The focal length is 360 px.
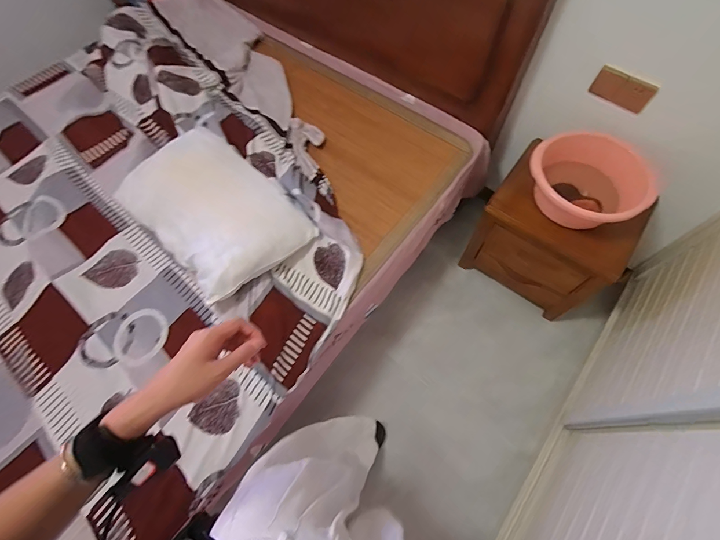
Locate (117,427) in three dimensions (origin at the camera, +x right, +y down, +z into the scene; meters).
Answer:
(-0.237, 0.155, 0.355)

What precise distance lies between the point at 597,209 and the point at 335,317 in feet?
3.023

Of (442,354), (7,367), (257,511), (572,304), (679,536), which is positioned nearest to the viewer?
(257,511)

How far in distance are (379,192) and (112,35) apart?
1.358 meters

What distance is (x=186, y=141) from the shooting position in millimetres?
1256

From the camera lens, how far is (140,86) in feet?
4.609

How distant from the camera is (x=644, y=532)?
29.59 inches

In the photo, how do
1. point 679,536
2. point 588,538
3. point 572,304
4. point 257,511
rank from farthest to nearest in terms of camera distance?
point 572,304, point 588,538, point 679,536, point 257,511

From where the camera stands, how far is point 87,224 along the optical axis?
119.4 cm

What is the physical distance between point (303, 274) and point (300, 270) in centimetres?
1.7

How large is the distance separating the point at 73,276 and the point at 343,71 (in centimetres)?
130.9

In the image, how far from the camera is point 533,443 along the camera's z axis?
133.7cm

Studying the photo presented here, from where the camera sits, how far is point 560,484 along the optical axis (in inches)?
44.58

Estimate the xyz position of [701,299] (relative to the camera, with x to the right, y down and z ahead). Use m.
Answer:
(0.977, 0.083, 1.017)

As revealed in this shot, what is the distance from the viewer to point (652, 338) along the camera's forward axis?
111.5 cm

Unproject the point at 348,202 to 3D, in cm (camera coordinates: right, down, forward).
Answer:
(-4.1, -24.2, 127.4)

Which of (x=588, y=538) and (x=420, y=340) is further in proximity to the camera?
(x=420, y=340)

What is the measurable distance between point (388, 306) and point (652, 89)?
4.177 ft

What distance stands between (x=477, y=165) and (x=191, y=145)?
107.2cm

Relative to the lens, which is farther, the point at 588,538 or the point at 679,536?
the point at 588,538

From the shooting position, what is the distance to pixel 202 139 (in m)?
1.274

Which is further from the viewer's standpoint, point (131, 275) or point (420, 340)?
point (420, 340)

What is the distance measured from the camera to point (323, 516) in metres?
0.563
